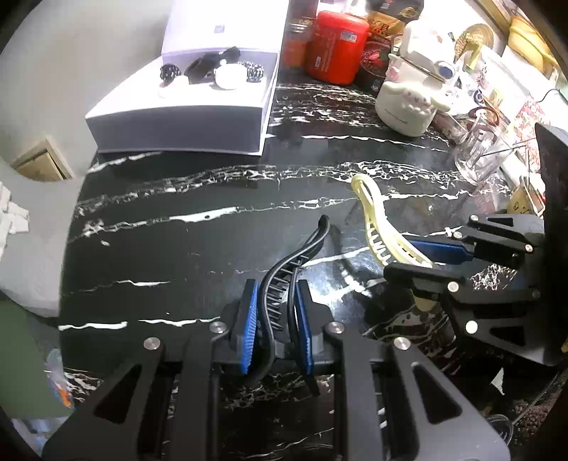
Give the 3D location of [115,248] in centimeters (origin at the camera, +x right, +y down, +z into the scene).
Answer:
(-14.3, 1.9, 15.4)

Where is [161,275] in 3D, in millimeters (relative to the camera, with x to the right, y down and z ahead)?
(-90, 37, 149)

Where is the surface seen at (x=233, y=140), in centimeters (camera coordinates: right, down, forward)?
(-4.4, -8.8, 20.6)

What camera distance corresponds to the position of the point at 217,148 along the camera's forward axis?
0.215 m

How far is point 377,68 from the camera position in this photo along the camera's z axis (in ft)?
1.020

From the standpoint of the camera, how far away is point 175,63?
289mm

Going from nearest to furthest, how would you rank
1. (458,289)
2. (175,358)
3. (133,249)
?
(175,358) < (458,289) < (133,249)

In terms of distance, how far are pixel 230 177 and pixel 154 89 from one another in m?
0.281

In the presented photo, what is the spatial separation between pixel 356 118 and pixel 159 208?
0.298 metres

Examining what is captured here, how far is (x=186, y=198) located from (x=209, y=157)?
0.055m

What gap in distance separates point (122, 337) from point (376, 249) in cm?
19.9

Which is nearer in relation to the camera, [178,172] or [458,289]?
[458,289]

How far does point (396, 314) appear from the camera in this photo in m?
0.152

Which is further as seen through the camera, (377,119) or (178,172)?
(377,119)

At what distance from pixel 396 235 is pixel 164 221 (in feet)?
0.600

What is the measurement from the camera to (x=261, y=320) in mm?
107

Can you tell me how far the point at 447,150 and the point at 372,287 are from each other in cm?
34.2

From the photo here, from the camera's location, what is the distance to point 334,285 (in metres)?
0.161

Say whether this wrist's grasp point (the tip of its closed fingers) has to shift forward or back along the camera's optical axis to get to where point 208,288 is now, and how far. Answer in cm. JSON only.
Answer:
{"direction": "forward", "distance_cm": 1.9}

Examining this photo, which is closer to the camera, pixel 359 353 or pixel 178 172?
pixel 359 353

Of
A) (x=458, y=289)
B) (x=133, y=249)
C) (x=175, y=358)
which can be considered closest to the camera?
(x=175, y=358)

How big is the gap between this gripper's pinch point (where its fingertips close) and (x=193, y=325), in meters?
0.068

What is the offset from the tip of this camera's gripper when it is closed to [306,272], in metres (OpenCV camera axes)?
(0.023, 0.000, 0.033)

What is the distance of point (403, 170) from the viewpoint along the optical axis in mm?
243

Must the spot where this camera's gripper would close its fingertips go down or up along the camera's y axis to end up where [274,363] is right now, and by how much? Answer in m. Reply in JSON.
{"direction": "down", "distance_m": 0.058}

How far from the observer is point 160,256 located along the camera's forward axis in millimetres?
157

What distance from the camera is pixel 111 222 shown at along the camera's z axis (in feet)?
0.542
